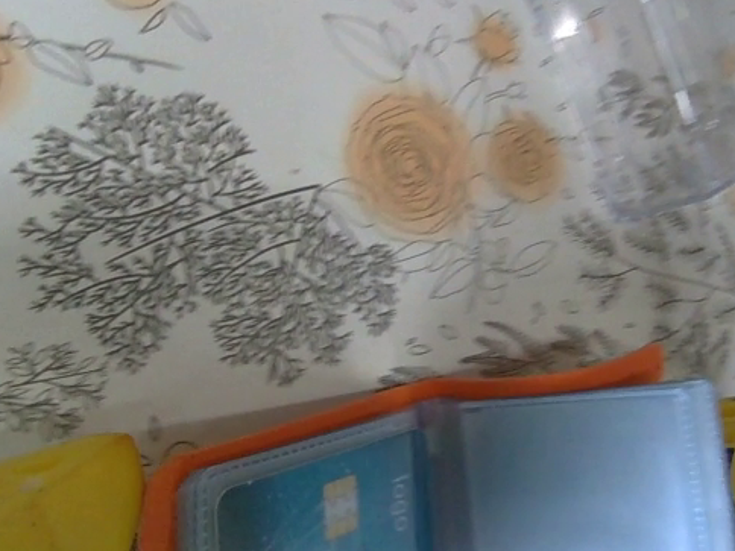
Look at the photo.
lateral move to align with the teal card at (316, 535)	left: 0.024m
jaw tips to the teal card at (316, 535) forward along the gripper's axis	0.013m
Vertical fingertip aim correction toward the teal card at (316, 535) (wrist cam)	down
